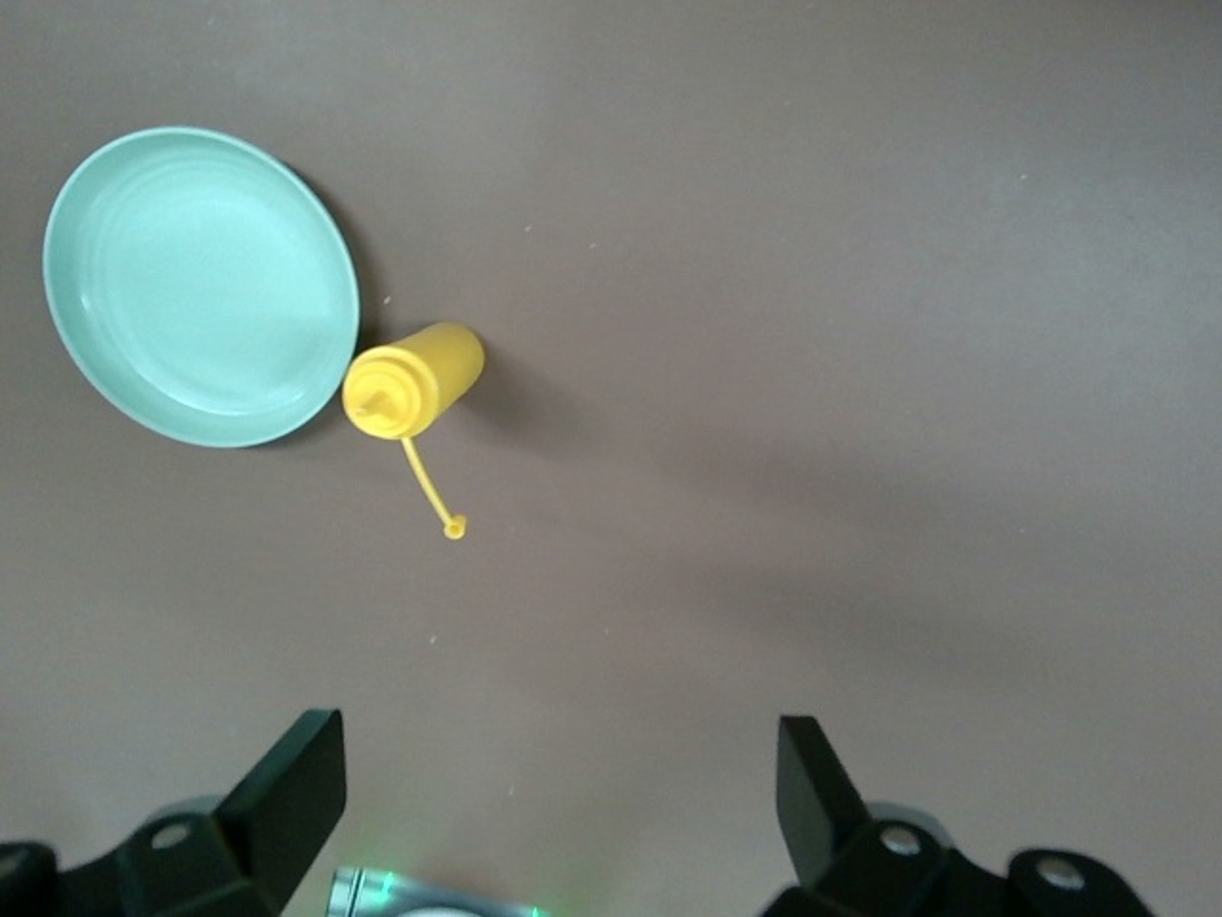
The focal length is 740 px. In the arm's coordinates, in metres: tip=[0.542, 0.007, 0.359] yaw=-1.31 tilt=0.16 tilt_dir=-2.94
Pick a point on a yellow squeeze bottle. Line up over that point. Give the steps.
Yellow squeeze bottle: at (401, 386)
Going straight down, the gripper lands at: (599, 407)
Gap right in the picture ≈ -0.091 m
Gap up in the picture ≈ 0.042 m
Picture right, in the arm's axes = (cos(yaw), sin(yaw)) = (cos(-1.31), sin(-1.31)) = (0.258, -0.966)
Picture up, in the arm's axes = (-sin(yaw), cos(yaw)) = (0.966, 0.258)
Move = gap right × picture right + gap up × picture up = -0.091 × (0.258, -0.966) + 0.042 × (0.966, 0.258) = (0.017, 0.099) m
New position = tip + move = (0.542, 0.007) + (0.017, 0.099) = (0.559, 0.106) m
Distance to move = √(0.017² + 0.099²) = 0.100 m
Lined up to begin with (within 0.02 m)? 0.100 ≥ 0.02, so no
